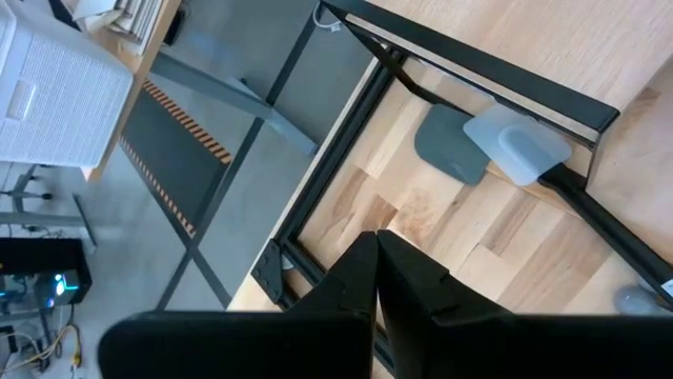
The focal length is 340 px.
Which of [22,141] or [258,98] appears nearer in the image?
[22,141]

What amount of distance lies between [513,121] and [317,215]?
0.802 ft

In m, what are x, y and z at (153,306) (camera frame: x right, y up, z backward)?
(-1.035, -0.628, -1.874)

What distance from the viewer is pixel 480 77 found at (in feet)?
0.632

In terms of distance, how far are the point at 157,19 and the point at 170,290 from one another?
4.788 ft

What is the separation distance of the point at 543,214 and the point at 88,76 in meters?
0.858

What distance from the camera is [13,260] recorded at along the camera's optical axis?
2.127m

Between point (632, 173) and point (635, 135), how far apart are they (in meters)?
0.031

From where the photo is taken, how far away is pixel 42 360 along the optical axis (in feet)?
8.225

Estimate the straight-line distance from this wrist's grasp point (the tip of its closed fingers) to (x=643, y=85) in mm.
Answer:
158

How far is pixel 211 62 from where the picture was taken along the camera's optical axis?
189.7 cm

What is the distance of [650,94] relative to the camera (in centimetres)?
27.1

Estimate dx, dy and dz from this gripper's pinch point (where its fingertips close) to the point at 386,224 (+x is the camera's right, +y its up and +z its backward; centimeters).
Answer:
(4.3, -1.6, -27.2)

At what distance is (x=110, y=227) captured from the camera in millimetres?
2276

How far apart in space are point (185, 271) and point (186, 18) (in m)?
1.564

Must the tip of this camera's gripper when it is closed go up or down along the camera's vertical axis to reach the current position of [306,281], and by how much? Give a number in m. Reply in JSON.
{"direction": "down", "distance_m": 0.087}

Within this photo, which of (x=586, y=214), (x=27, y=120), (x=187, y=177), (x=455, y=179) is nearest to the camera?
(x=586, y=214)

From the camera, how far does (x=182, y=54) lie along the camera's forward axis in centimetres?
209.0

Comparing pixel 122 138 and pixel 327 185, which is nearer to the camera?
pixel 327 185

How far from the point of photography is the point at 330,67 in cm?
141.6

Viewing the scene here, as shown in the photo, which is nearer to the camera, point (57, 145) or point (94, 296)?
point (57, 145)

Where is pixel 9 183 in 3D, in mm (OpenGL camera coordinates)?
(-2755, 85, -2815)

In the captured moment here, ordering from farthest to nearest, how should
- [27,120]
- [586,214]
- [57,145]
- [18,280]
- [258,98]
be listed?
[18,280], [258,98], [57,145], [27,120], [586,214]

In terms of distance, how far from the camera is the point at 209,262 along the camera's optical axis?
5.416 feet

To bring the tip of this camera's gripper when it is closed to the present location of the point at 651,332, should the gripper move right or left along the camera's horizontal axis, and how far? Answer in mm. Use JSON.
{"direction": "right", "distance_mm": 21}

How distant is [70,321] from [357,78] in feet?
8.618

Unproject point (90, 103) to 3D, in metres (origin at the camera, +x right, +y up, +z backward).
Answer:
(-0.543, 0.197, -0.736)
